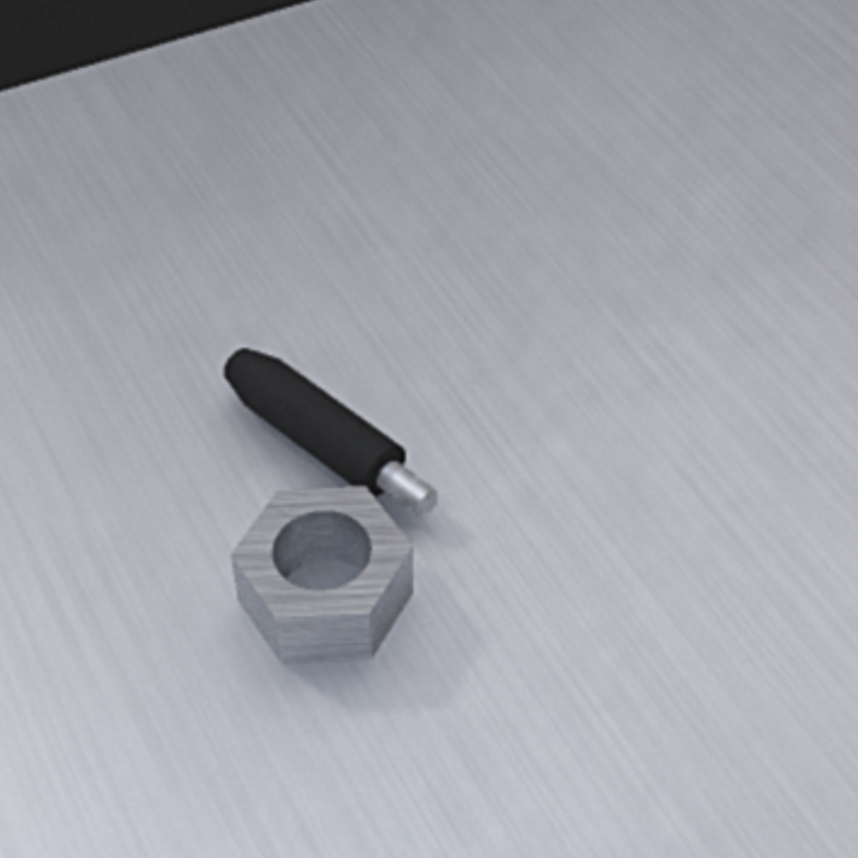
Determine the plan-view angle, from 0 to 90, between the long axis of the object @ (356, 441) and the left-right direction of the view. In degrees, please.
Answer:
43°
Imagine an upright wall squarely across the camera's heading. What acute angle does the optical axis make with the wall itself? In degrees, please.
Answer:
41°
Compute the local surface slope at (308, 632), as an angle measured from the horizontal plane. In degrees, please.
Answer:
90°
